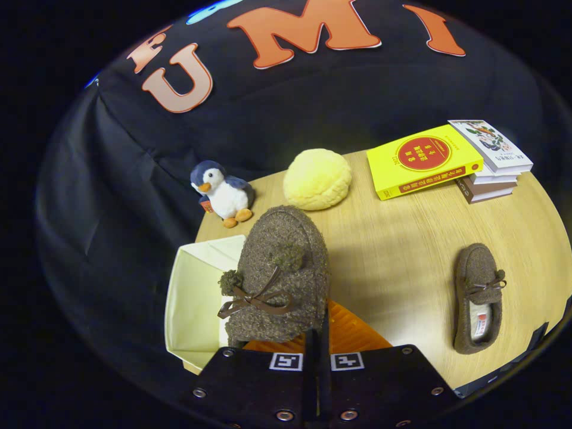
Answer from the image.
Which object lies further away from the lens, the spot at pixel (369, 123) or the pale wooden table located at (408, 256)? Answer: the spot at pixel (369, 123)
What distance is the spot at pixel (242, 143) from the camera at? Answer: 0.697 m
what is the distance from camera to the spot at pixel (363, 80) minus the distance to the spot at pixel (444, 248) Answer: 0.106 m
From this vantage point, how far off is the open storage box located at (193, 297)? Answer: 0.353 m
